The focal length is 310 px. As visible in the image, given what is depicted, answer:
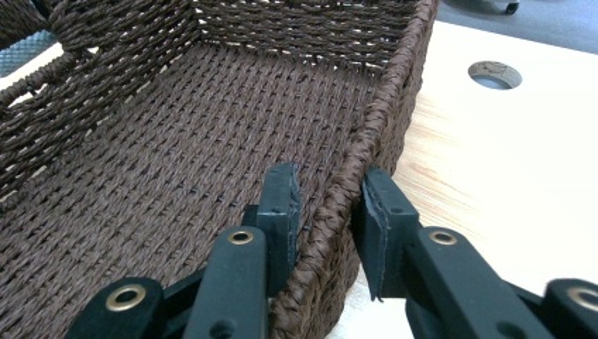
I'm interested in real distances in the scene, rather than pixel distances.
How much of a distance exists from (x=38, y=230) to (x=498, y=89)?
404 millimetres

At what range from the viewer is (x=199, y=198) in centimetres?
22.0

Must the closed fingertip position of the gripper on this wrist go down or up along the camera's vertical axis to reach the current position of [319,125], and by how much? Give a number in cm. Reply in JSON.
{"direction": "up", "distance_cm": 4.6}

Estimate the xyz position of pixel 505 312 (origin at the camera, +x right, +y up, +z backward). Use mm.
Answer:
(34, -23, -49)

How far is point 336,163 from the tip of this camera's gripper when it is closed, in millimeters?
117

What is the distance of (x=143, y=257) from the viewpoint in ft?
0.640

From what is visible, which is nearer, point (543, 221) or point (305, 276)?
point (305, 276)

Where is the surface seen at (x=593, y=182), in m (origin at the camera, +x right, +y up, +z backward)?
(0.216, -0.009, -0.222)

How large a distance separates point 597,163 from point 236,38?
337 mm

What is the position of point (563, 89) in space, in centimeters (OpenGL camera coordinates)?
(25.1, 7.6, -28.7)

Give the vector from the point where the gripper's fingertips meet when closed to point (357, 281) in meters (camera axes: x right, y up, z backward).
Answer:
(0.028, -0.060, -0.075)

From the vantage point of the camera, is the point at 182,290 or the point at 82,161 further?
the point at 82,161

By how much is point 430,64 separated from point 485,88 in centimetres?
6.0

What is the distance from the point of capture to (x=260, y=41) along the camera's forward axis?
1.042ft

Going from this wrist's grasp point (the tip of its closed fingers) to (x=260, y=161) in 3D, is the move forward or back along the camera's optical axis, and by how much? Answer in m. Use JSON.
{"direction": "forward", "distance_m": 0.123}

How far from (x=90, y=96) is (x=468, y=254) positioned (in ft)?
0.982

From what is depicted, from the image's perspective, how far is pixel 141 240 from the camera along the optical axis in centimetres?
20.3

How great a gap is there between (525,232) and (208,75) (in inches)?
11.74

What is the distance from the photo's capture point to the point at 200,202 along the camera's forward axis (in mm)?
218

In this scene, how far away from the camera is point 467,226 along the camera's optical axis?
0.207 metres

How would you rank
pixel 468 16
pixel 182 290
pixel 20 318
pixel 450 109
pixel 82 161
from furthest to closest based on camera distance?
pixel 468 16 → pixel 450 109 → pixel 82 161 → pixel 20 318 → pixel 182 290

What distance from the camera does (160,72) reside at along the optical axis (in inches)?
12.30

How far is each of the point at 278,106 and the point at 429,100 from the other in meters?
0.143

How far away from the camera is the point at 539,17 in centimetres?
144.5

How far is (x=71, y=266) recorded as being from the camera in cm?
19.7

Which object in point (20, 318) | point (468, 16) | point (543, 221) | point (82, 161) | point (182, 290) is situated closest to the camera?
point (182, 290)
